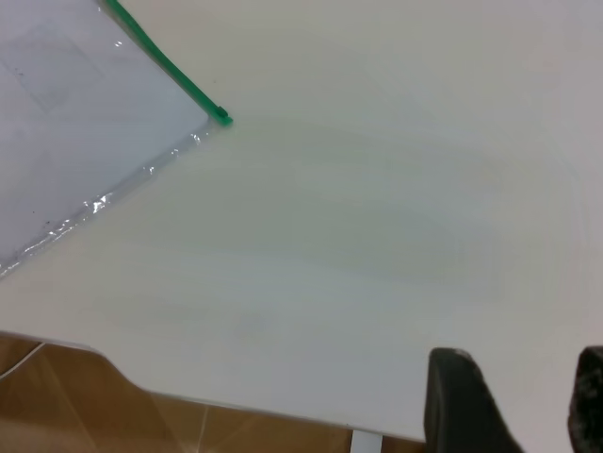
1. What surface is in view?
A plain white tabletop
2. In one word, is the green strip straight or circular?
Straight
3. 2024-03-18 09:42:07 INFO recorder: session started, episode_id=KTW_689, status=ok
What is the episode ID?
KTW_689
4. Checking: how far is the slider at pixel (221, 116) from my camera right now? Report lengths in cm. Just the number.
50.9
5. checking depth order, the point at (60, 15) or the point at (292, 334) nearer the camera?
point at (292, 334)
6. Depth of the zipper at pixel (165, 66) from the viewer? Report lengths in cm. Just the number.
52.7
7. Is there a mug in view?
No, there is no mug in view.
